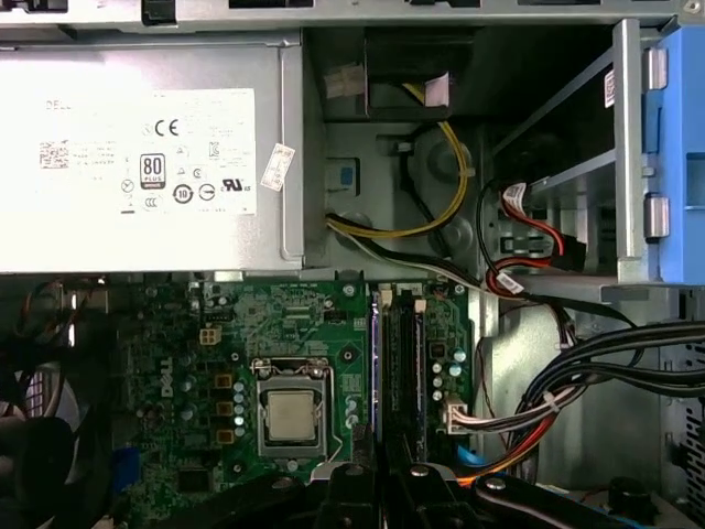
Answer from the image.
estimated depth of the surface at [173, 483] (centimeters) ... 29.0
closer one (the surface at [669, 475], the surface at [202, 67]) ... surface at [202, 67]
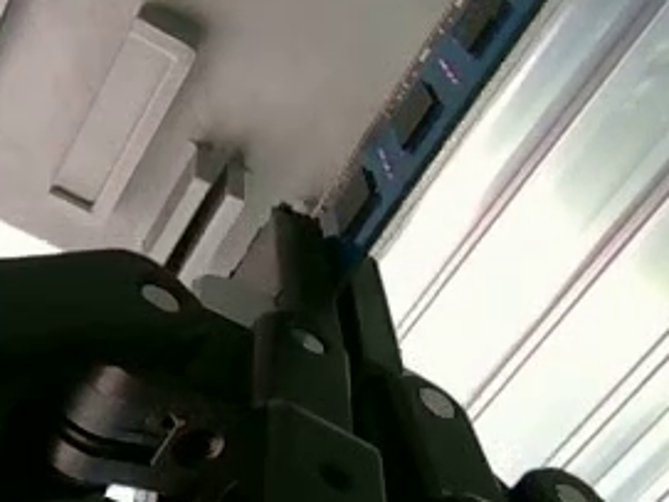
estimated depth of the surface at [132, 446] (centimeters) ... 10.9
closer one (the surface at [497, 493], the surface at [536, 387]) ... surface at [497, 493]
